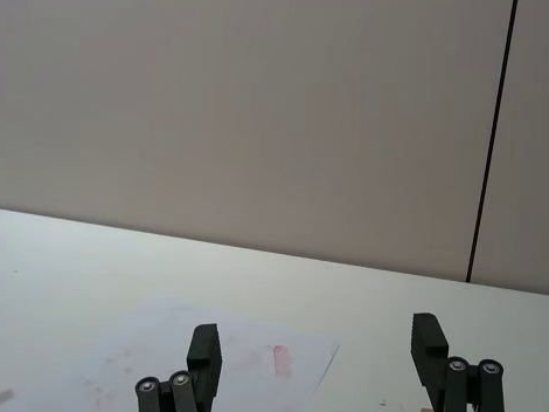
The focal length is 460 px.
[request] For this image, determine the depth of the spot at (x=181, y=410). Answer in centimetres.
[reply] 13.0 cm
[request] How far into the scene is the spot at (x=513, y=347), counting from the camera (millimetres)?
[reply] 413 mm
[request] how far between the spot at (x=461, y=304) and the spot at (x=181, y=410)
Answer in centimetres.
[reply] 41.7 cm
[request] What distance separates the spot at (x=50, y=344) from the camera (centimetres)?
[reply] 43.6 cm
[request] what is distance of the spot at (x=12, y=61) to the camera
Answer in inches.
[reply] 25.5 in
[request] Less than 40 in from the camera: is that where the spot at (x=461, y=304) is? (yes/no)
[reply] Yes
